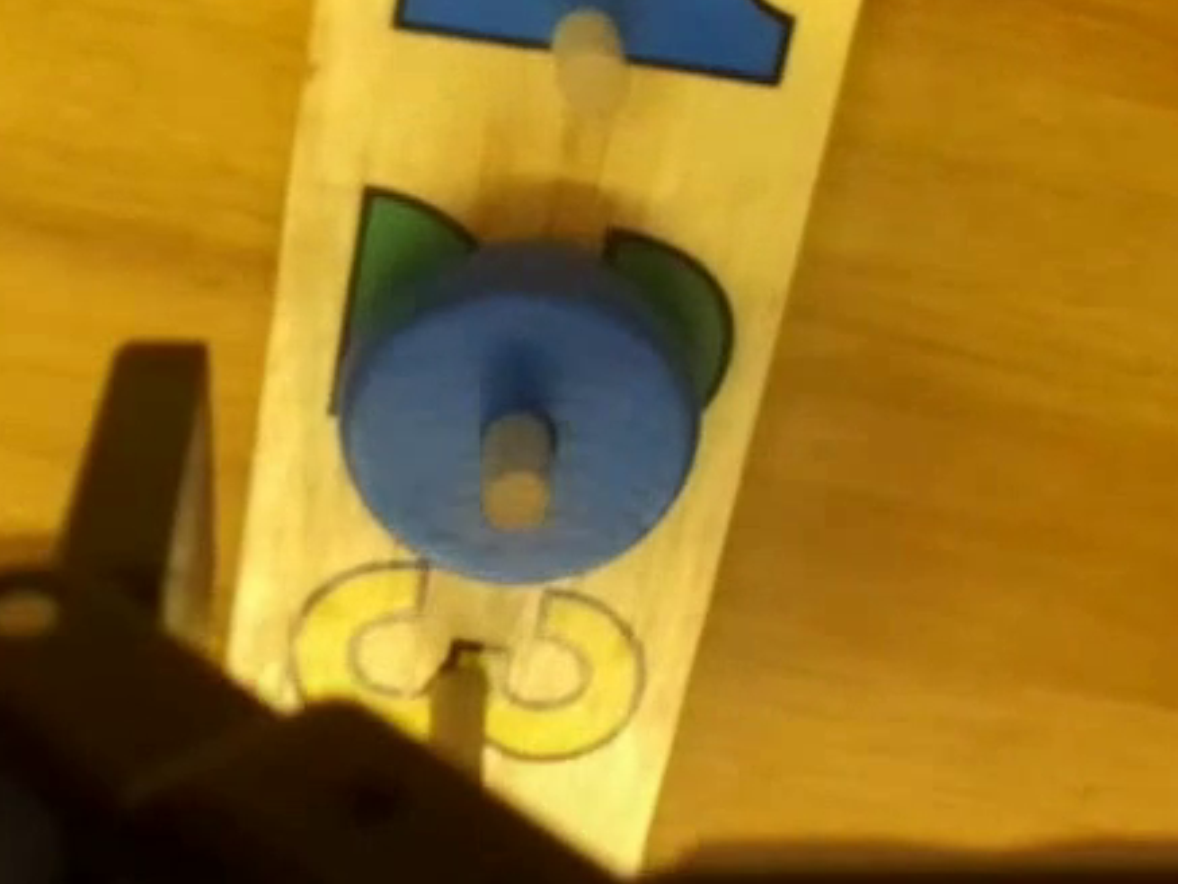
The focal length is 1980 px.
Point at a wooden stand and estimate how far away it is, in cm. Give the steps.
Location: (721, 154)
Edges: (285, 226), (784, 312)
Span in the image = sqrt((784 - 285)**2 + (312 - 226)**2) = 506 px
True span ~ 5.3 cm
Depth = focal length * true span / span in the image = 1980 * 5.3 / 506 = 20.7 cm
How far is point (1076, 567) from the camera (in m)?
0.231
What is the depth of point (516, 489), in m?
0.194
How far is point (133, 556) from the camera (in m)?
0.123
